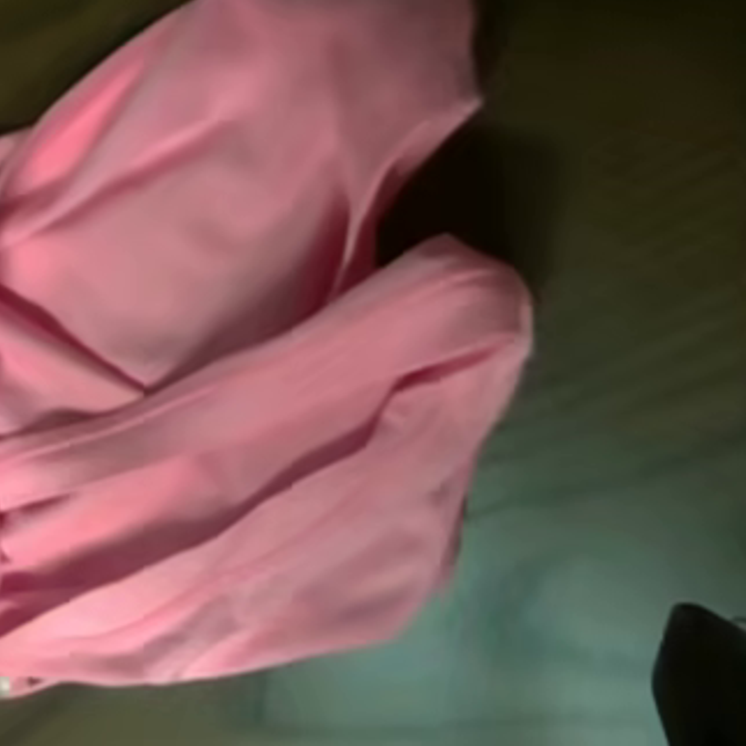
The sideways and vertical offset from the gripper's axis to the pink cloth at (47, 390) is 8 cm to the left and 3 cm down.
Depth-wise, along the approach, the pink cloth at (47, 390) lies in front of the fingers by 14 cm.
